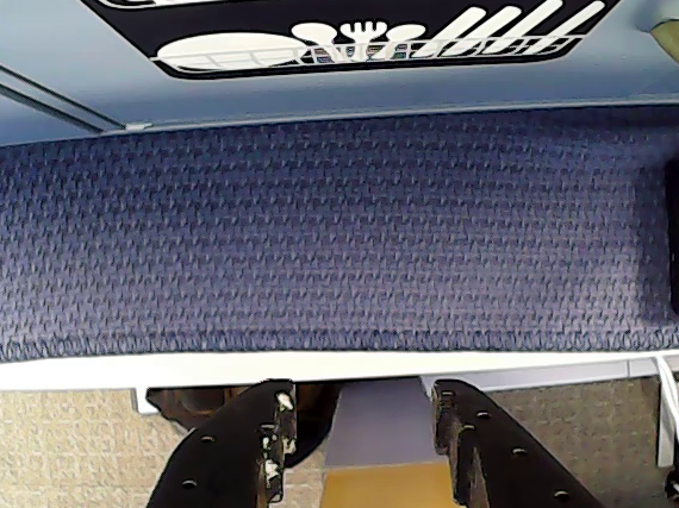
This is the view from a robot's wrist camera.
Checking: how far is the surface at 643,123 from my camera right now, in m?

~0.244m.

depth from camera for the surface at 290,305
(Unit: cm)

~25.0cm.

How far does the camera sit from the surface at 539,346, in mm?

~254mm.

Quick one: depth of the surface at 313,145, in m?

~0.244m.

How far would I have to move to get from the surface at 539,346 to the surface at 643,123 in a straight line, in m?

~0.080m.

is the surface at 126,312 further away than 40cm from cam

No.

